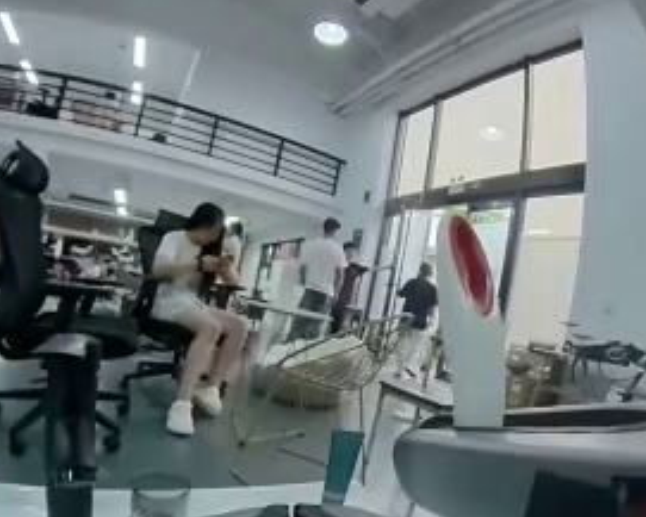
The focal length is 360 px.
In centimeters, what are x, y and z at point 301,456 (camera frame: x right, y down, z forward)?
(-8.8, 91.4, 149.8)

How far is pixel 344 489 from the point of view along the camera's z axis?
33.1cm

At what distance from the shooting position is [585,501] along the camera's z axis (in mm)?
59

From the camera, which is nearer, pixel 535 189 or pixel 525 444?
pixel 525 444

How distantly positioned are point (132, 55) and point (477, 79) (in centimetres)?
531.6

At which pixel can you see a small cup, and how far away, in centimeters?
(156, 501), 23.8 centimeters

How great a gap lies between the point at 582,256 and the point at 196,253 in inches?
135.73

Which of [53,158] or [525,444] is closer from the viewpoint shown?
[525,444]

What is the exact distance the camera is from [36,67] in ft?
14.96

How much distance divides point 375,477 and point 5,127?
6.26m

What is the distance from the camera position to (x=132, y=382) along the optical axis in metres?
1.89

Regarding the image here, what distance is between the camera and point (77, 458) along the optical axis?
157mm

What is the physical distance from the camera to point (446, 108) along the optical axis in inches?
223.49

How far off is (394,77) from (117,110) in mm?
4366

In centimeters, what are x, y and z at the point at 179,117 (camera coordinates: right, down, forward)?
(-227.9, -237.8, 559.9)

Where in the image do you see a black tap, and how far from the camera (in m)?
(75, 451), 0.162 m

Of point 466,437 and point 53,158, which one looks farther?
point 53,158

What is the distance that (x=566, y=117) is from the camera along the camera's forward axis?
3.88 meters

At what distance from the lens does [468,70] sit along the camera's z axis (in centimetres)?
513.6
